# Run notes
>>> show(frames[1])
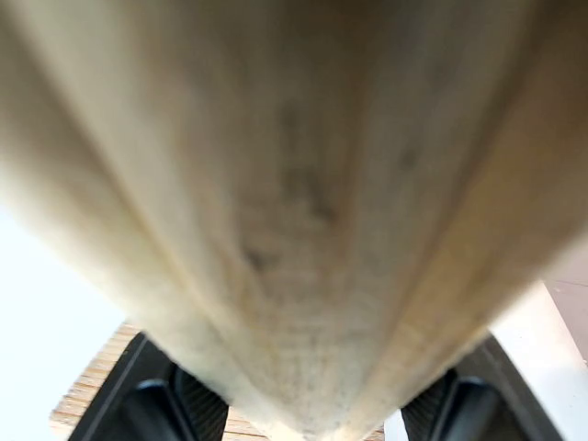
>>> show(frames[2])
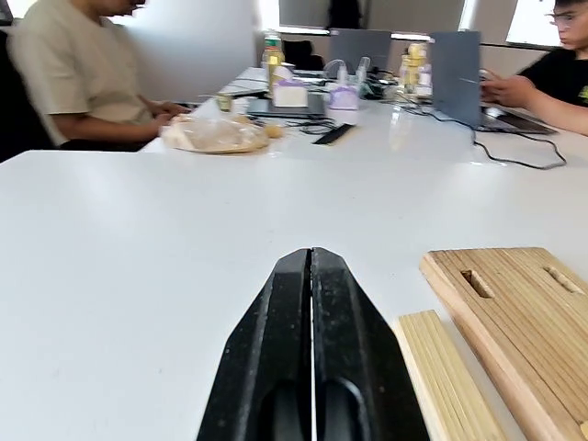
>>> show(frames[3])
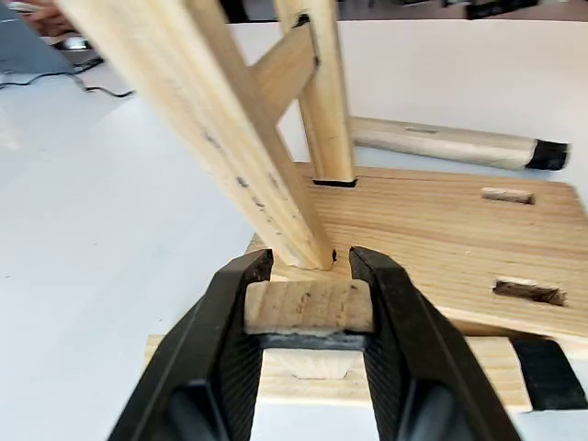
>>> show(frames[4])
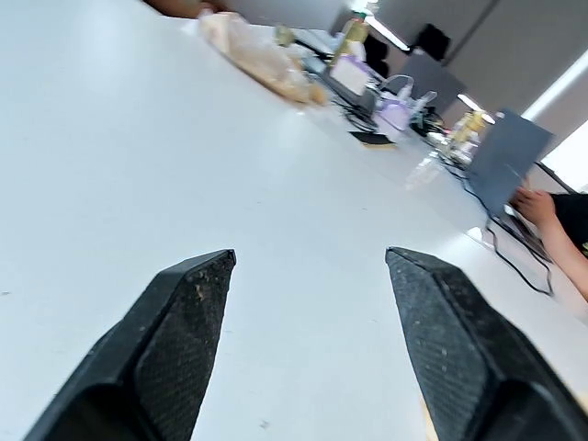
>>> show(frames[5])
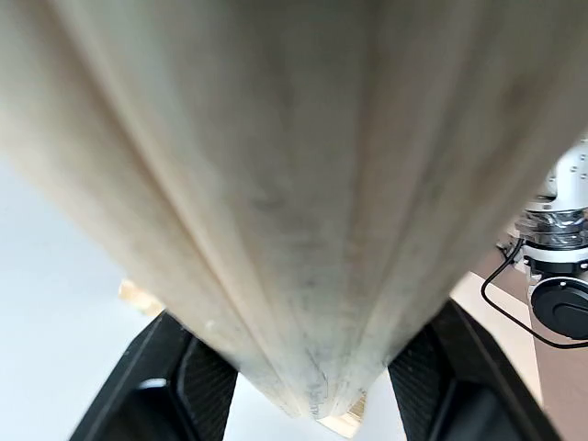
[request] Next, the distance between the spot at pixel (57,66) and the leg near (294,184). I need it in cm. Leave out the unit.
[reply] 3.2
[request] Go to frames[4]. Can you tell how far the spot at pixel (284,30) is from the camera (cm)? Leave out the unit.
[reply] 70.6
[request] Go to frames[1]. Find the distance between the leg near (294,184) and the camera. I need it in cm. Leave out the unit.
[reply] 4.1
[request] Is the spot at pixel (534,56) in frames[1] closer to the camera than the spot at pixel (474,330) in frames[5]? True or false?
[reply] True.
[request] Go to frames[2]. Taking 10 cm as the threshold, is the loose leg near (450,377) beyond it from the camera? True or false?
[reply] True.
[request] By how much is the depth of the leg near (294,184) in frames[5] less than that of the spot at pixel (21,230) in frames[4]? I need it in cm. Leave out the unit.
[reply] 9.3
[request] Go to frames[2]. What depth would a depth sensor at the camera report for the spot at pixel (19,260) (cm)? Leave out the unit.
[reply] 27.8
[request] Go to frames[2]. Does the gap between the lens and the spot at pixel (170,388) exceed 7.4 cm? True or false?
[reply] True.
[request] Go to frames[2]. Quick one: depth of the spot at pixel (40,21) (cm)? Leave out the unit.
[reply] 70.5
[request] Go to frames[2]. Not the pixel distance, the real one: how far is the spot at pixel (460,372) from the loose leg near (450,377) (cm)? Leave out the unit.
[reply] 0.8
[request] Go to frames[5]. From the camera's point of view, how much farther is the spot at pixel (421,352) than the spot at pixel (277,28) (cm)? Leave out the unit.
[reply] 3.1
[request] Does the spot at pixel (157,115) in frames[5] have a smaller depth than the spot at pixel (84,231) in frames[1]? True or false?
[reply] True.
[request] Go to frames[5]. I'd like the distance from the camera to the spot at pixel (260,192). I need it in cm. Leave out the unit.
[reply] 4.1
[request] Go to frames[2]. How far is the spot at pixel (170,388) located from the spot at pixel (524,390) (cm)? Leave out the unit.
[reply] 22.6
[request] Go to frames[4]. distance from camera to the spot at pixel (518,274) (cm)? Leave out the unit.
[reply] 55.1
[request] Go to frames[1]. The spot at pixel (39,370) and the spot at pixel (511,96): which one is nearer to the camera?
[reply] spot at pixel (511,96)
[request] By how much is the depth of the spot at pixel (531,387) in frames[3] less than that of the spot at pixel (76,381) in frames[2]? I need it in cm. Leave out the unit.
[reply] 5.3
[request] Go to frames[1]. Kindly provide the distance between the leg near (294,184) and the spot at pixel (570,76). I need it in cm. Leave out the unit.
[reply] 4.1
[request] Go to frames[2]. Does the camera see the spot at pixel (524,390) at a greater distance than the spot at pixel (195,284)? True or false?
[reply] False.
